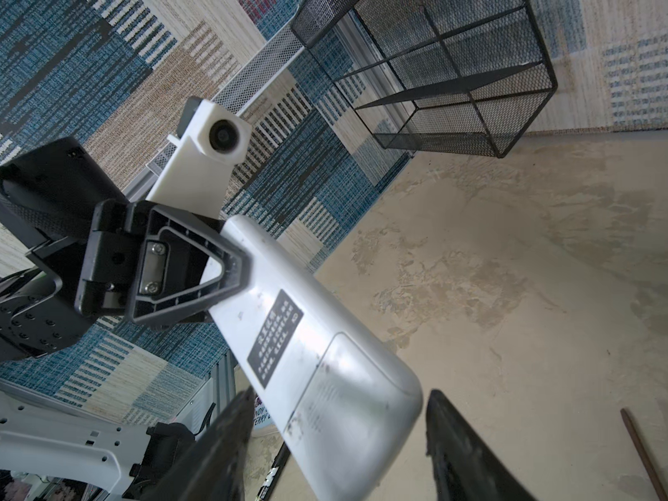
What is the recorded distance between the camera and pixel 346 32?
0.638 meters

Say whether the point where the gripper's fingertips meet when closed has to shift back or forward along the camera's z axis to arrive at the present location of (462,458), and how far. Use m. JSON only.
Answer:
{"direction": "back", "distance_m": 0.028}

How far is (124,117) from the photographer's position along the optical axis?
55.0 centimetres

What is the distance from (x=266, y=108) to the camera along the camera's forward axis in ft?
2.099

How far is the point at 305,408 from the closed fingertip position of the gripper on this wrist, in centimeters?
1.7

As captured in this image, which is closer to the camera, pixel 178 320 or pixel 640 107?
pixel 178 320

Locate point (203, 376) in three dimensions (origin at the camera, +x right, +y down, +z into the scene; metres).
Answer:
(-0.343, 0.309, 0.753)

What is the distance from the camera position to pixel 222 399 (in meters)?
0.639

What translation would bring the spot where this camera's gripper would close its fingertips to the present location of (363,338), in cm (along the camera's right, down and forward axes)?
(1.0, -2.0, 0.7)

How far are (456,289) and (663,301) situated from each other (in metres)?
0.194

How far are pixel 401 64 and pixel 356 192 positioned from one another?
298mm

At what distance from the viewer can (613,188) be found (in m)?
0.331

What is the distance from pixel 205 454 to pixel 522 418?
11.98 inches

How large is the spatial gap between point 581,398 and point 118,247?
14.68 inches

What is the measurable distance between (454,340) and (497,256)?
0.125 metres

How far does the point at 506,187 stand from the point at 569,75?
160mm

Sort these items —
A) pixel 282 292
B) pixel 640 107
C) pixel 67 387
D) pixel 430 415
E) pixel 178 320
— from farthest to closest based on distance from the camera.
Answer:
pixel 67 387 > pixel 640 107 > pixel 178 320 > pixel 282 292 > pixel 430 415

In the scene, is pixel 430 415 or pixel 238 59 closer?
pixel 430 415

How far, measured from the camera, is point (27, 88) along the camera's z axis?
0.494 meters

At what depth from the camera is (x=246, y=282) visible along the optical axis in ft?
0.452

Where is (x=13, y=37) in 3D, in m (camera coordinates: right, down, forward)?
(-0.528, -0.329, 0.473)

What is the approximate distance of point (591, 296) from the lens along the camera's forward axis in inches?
11.12

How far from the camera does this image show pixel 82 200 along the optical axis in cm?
20.7

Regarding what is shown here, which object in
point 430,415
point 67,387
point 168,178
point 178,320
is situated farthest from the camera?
point 67,387

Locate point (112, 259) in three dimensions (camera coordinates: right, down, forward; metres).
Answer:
(-0.130, 0.005, 0.168)

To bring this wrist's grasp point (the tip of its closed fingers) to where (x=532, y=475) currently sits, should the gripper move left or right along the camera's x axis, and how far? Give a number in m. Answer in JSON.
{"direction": "right", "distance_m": 0.168}

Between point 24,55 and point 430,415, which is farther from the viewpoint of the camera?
point 24,55
